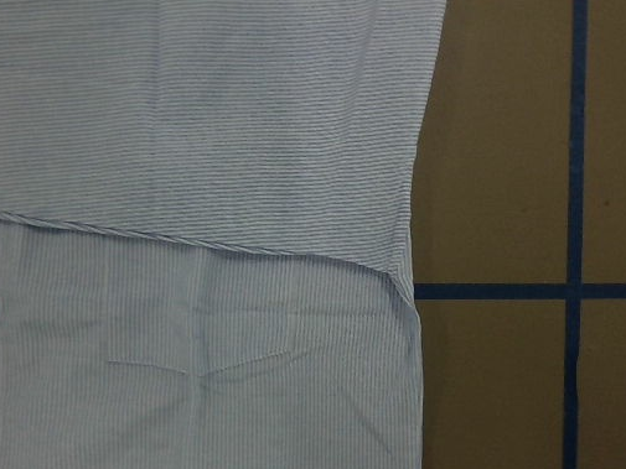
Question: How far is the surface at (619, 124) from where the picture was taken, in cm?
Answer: around 36.6 cm

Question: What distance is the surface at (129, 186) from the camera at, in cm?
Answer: around 34.0 cm

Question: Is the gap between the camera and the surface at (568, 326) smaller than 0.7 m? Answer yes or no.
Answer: yes

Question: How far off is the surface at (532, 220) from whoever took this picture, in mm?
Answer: around 360 mm

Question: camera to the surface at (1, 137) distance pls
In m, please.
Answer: around 0.338 m

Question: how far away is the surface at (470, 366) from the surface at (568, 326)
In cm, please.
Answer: around 6.9 cm

